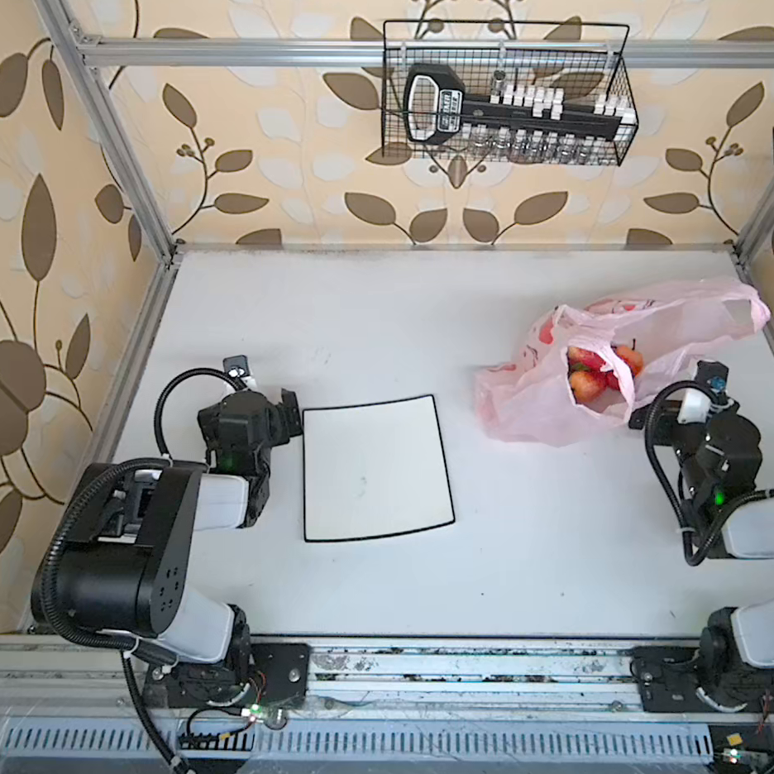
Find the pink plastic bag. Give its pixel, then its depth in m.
(596, 356), 0.633 m
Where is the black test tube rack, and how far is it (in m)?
(437, 110), 0.865 m
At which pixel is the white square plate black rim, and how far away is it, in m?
(363, 476), 0.912 m
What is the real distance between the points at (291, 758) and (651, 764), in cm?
41.3
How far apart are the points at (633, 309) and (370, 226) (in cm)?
57.8
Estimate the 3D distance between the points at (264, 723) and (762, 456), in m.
0.656
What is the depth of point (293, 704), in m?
0.732
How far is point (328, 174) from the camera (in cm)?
113.7
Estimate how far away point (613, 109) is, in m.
0.838
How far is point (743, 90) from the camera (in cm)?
100.2
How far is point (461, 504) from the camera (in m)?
0.897
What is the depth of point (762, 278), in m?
1.233
